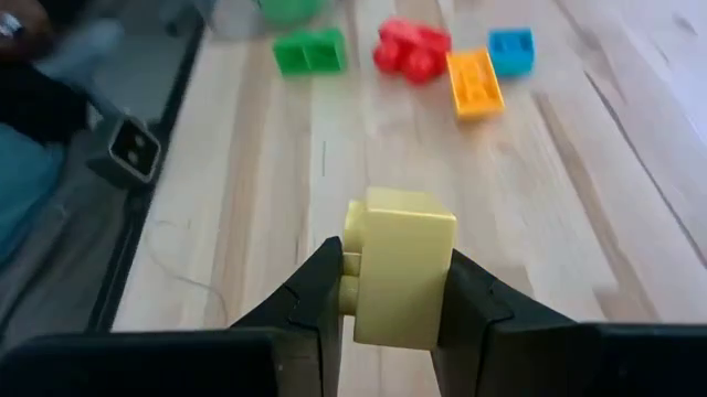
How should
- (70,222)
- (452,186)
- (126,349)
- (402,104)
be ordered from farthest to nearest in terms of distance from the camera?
(70,222) > (402,104) > (452,186) > (126,349)

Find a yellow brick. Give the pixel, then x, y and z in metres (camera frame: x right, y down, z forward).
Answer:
(400,268), at (0.011, 0.017, 0.082)

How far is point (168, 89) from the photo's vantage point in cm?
38.9

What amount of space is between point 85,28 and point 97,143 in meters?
0.573

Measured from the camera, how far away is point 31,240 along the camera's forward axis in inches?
20.96

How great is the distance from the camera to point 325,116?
12.53 inches

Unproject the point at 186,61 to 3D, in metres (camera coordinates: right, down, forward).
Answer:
(-0.193, -0.158, 0.417)

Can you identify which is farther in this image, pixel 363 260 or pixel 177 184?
pixel 177 184

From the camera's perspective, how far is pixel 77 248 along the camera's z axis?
505mm

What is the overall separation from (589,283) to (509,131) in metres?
0.118

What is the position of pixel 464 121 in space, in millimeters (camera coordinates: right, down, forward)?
(88, -58, 280)

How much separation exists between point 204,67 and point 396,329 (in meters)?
0.401

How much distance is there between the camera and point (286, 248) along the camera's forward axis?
10.10 inches

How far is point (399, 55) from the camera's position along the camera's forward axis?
0.307 meters

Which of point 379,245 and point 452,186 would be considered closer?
point 379,245

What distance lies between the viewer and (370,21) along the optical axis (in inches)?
14.85

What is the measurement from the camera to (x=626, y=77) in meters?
0.267

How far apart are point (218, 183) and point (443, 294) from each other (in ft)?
0.864
